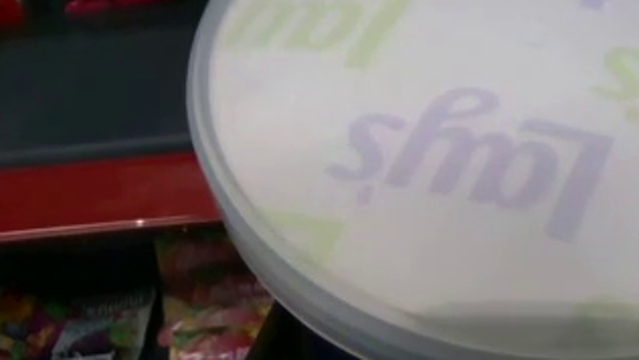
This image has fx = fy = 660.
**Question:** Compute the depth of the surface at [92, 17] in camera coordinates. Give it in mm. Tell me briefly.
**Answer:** The distance between the lens and the surface at [92, 17] is 523 millimeters.

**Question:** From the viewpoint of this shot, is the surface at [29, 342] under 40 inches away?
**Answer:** yes

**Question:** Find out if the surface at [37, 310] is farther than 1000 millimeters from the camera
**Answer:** no

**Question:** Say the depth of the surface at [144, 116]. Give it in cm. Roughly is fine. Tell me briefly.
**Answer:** From the lens, the surface at [144, 116] is about 41 centimeters away.

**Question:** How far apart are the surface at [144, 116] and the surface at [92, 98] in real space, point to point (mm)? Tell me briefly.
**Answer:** Straight-line distance, the surface at [144, 116] to the surface at [92, 98]: 46 millimeters.

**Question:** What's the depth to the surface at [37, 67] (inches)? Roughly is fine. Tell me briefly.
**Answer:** Relative to the camera, the surface at [37, 67] sits at a depth of 19 inches.

